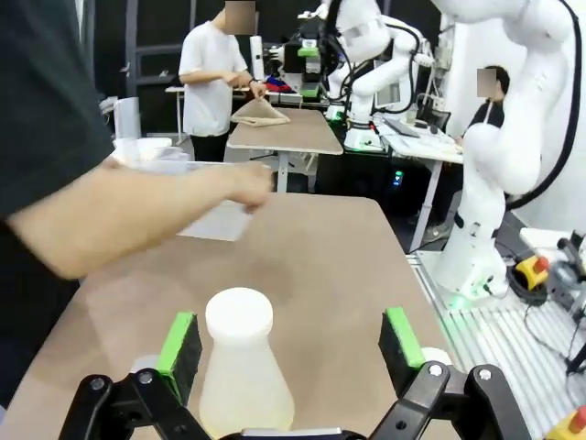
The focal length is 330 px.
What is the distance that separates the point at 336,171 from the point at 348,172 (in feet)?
0.294

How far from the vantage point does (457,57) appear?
11.736 ft

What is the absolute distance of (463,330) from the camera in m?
0.637

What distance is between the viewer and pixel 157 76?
4.307 metres

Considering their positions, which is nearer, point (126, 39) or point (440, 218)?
point (440, 218)

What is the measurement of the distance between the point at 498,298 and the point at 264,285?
0.608 m

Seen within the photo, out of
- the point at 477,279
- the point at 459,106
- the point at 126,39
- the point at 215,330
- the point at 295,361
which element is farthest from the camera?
the point at 126,39

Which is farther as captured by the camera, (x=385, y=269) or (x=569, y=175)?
(x=569, y=175)

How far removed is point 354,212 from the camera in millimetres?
786

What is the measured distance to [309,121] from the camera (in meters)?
2.186

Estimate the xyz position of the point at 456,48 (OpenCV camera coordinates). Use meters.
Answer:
(2.179, -2.347, 3.571)

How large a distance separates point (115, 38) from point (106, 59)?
38.1cm

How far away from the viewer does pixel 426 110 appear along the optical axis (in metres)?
3.947

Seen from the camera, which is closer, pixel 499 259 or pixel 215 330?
pixel 215 330

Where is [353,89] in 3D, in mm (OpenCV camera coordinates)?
(327, -717, 1628)

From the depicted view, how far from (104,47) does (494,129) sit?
5.537 m

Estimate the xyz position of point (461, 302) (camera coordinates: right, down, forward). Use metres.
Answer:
(0.399, 0.182, 0.698)

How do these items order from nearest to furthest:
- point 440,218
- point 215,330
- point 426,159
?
point 215,330 < point 426,159 < point 440,218

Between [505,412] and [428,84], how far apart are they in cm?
456.2

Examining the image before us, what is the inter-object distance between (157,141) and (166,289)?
981 millimetres

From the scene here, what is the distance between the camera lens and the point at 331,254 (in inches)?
24.62

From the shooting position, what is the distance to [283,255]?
61.2 centimetres

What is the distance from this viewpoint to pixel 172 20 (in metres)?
3.937
